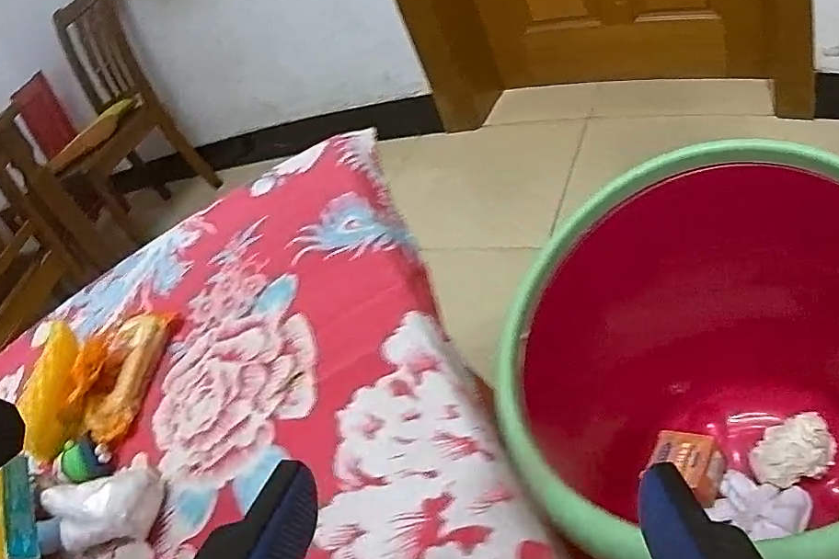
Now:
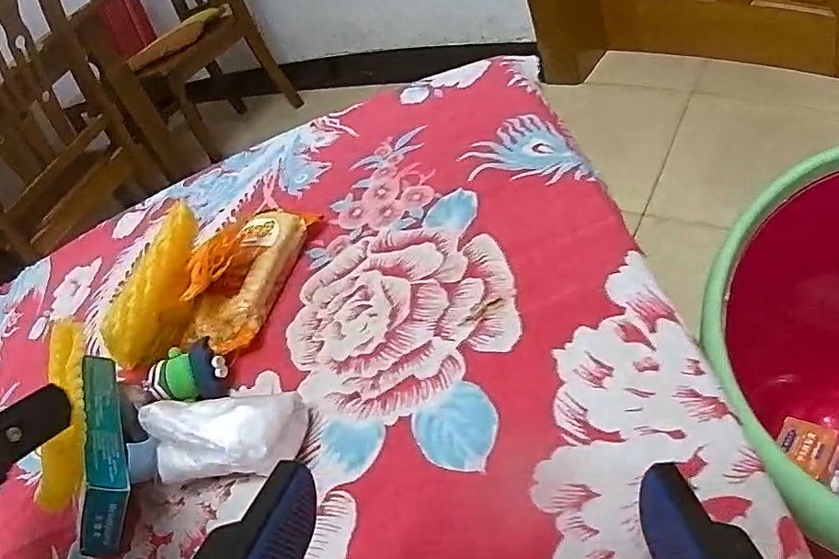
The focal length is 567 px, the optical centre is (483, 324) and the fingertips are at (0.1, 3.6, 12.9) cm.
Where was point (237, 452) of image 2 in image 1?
[108, 521]
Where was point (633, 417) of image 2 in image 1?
[396, 462]
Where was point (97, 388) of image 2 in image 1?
[14, 478]
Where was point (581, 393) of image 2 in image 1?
[357, 445]
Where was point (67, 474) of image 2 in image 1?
out of view
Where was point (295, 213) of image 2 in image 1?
[159, 313]
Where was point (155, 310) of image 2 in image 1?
[52, 411]
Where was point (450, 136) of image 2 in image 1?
[284, 223]
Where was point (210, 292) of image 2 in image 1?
[93, 392]
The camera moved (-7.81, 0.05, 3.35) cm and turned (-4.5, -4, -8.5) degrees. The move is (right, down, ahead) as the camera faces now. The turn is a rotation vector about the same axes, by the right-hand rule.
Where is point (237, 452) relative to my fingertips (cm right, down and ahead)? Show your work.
In image 1: (108, 521)
Lens distortion: too large to triangulate
Depth ≈ 19.6 cm
Right of the camera ≈ -9.3 cm
Down from the camera ≈ 4.8 cm
From the fingertips = (right, down, depth) − fingertips = (-9.3, 4.8, 19.6) − (0.1, 3.6, 12.9) = (-9.4, 1.2, 6.7) cm
If I closed now, would that point be between the fingertips? no
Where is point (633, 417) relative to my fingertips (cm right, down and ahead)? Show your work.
In image 1: (396, 462)
Lens distortion: small
Corrected for the turn = (396, 462) rotated by (4.5, 4, 8.5) degrees = (421, 404)
Parallax in x = 421 − 633 = -212 px
Pixels from centre = 421 − 483 = -62 px
Depth = (focal length × move right − pixels from centre × move ahead) ÷ parallax = (567 × (-7.81) − (-62) × 3.35) ÷ (-212) = (-4428.27 − (-207.7)) ÷ (-212) = -4220.57 ÷ (-212) = 19.9 cm
Right of the camera ≈ 5.5 cm
Down from the camera ≈ 3.4 cm
From the fingertips = (right, down, depth) − fingertips = (5.5, 3.4, 19.9) − (0.1, 3.6, 12.9) = (5.4, -0.2, 7.0) cm
If I closed now, would that point be between the fingertips? no
